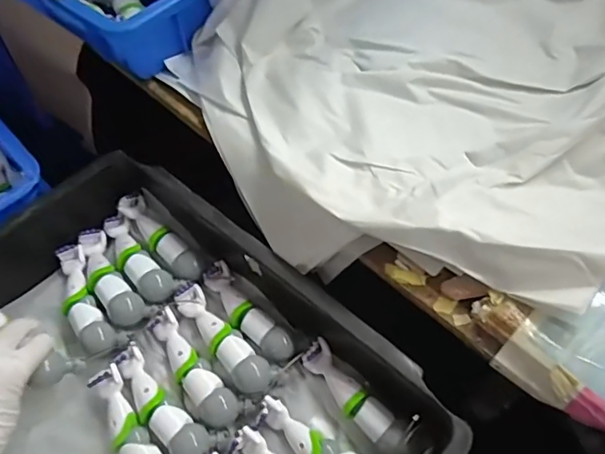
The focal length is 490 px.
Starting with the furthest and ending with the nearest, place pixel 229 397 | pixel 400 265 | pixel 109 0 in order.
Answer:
pixel 109 0, pixel 229 397, pixel 400 265

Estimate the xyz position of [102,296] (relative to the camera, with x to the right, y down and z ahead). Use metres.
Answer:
(-0.212, 0.076, 0.541)

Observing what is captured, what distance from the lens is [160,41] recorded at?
1.862 ft

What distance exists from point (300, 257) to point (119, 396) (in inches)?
8.68

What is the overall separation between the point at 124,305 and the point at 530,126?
443mm

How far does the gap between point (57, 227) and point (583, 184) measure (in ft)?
1.82

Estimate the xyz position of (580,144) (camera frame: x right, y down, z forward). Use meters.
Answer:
(0.249, -0.074, 0.430)

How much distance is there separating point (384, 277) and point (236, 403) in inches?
7.45

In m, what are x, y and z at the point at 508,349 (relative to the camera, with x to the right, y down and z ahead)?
(0.159, 0.095, 0.365)

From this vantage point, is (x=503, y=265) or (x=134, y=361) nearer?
(x=503, y=265)

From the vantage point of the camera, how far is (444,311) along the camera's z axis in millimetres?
398

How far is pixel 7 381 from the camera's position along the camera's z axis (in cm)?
42.1

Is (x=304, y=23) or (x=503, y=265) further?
(x=304, y=23)

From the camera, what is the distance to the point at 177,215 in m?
0.58

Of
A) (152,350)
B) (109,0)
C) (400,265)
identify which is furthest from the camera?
(109,0)

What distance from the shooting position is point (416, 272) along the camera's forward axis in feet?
1.38

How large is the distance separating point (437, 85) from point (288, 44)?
0.18 metres

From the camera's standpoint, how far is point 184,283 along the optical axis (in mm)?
551

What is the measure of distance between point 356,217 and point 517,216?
134mm

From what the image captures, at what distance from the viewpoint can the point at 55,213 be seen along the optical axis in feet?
1.92

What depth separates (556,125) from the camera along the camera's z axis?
44.7 centimetres

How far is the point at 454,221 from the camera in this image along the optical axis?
38.9 centimetres

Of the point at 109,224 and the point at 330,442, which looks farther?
the point at 109,224
